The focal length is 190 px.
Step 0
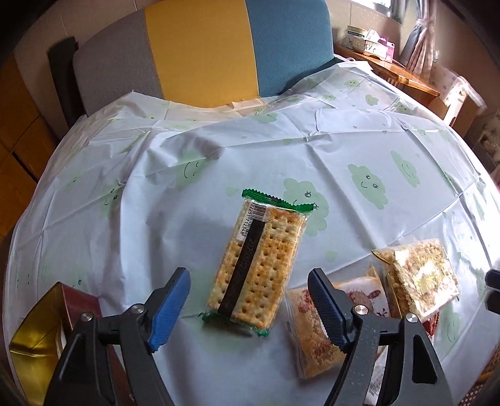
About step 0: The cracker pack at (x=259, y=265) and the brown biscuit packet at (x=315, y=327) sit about 0.063 metres from each other.
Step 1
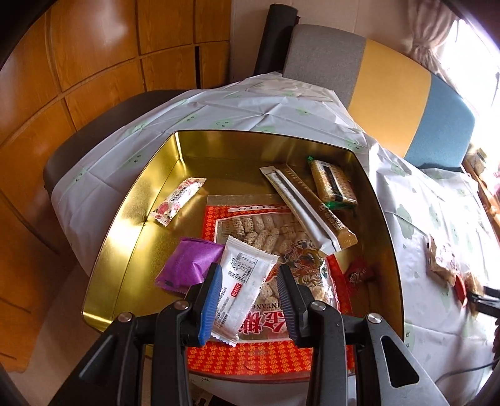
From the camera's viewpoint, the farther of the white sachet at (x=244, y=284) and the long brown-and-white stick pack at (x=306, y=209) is the long brown-and-white stick pack.
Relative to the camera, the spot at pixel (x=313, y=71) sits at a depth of 0.704 metres.
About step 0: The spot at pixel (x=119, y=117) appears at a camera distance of 0.356 metres.
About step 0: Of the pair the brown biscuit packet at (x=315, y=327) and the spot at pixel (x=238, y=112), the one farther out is the spot at pixel (x=238, y=112).
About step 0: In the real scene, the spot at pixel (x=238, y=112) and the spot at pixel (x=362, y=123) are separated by 0.450 metres, point to point.
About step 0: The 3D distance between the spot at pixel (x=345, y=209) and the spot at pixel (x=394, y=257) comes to 0.075 metres.
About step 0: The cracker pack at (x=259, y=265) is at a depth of 0.129 metres.
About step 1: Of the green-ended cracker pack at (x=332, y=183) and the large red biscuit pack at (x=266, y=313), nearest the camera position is the large red biscuit pack.
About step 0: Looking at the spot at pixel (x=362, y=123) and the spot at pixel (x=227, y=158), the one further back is the spot at pixel (x=362, y=123).
